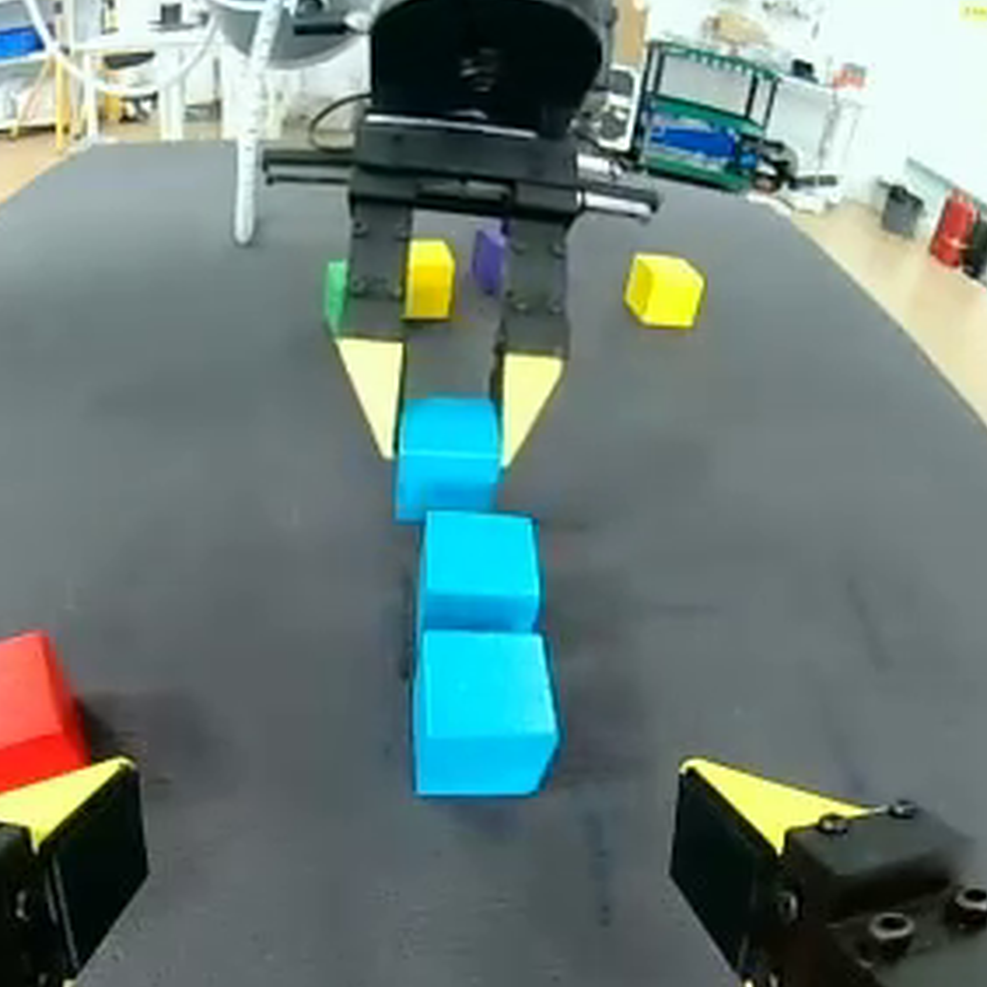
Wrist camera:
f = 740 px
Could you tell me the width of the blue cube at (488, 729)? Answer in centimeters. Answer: About 3.1 cm.
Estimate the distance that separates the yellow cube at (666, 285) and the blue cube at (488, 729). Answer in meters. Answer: About 0.295 m.
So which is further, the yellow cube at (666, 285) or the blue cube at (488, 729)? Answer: The yellow cube.
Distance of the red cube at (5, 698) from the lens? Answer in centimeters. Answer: About 14.3 cm.
